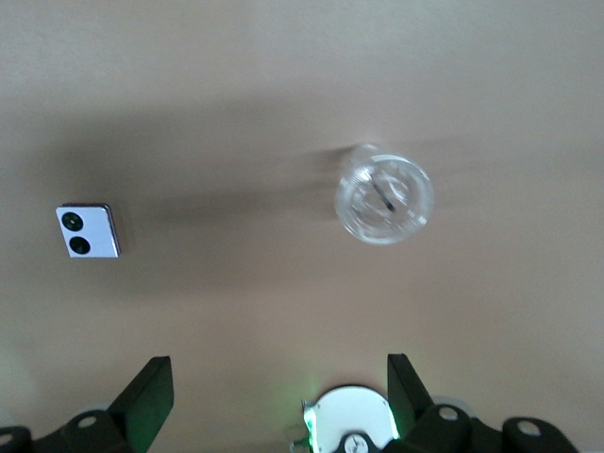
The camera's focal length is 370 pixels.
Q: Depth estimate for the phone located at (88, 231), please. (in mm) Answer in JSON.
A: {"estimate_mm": 536}
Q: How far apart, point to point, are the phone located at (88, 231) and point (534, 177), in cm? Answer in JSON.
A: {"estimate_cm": 64.5}
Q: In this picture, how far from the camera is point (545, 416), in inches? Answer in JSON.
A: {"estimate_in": 27.8}
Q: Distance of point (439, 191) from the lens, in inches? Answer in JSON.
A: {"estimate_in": 20.3}
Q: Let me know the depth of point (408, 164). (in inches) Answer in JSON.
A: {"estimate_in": 14.3}
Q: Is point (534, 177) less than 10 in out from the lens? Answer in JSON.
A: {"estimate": false}
